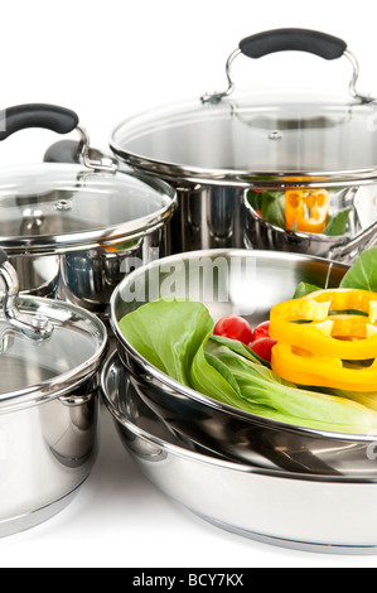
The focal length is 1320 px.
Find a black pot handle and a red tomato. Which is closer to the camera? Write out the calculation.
Black pot handle: pixel (285, 44), depth ≈ 104.7 cm
Red tomato: pixel (233, 328), depth ≈ 90.5 cm
Depths: 90.5 < 104.7
Closer: red tomato
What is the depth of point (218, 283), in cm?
95.2
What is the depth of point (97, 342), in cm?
82.7
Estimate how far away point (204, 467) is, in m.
0.757
